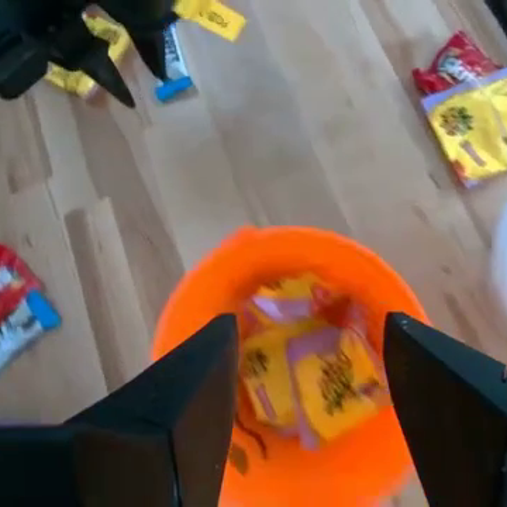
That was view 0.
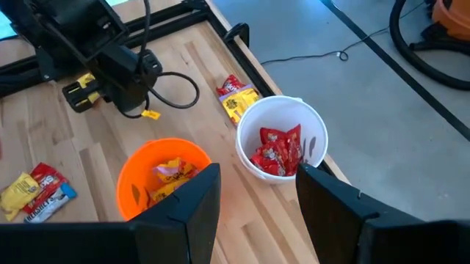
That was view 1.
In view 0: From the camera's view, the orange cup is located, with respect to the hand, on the right.
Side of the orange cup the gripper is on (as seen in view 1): right
